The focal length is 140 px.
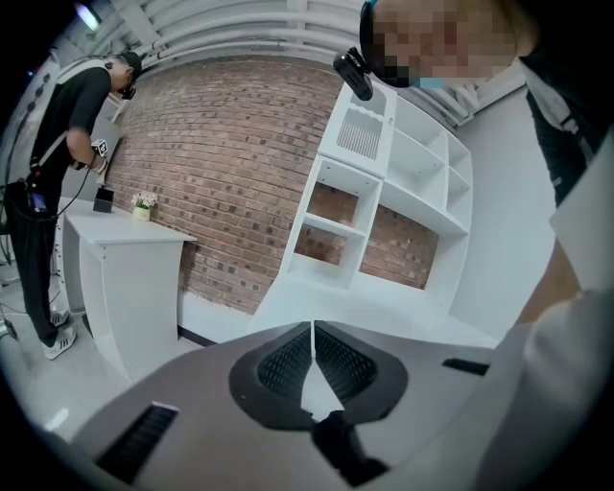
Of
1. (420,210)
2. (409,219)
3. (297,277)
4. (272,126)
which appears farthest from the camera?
(409,219)

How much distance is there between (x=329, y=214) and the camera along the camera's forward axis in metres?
0.843

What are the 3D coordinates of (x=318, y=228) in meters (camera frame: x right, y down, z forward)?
(0.057, -0.102, 0.841)

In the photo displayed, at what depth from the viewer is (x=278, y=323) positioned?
24.6 centimetres

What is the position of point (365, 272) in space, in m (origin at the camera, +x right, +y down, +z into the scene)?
(0.364, 0.172, 0.885)

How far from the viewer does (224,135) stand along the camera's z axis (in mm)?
755

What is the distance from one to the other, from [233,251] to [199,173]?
0.583m

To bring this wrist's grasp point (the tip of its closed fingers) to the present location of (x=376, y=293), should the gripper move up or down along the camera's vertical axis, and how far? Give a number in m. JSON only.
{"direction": "down", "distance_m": 0.202}

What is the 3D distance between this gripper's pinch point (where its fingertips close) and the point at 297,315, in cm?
21.4

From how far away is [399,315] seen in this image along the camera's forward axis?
476 millimetres

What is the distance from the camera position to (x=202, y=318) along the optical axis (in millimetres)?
790

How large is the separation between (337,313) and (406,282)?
851 millimetres

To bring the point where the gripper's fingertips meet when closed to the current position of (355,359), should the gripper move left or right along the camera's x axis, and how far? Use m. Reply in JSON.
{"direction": "right", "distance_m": 0.017}

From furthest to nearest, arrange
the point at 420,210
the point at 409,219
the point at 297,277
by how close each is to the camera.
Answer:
the point at 409,219
the point at 420,210
the point at 297,277

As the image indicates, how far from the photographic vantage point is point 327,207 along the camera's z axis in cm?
83.9

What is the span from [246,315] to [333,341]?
93.1cm

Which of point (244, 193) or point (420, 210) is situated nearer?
point (420, 210)

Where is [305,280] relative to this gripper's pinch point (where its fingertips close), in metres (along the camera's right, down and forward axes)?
(-0.019, 0.078, 0.432)

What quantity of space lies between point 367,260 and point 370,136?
69.0cm

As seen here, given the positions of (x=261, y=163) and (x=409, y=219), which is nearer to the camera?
(x=261, y=163)

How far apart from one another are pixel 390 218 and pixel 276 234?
747mm

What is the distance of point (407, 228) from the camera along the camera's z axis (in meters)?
0.900

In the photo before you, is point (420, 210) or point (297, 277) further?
point (420, 210)

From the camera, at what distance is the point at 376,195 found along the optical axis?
0.552 meters

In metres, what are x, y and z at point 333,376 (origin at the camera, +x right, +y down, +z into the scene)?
(0.017, 0.089, 0.078)

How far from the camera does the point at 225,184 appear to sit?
781mm

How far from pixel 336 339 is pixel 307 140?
3.395 feet
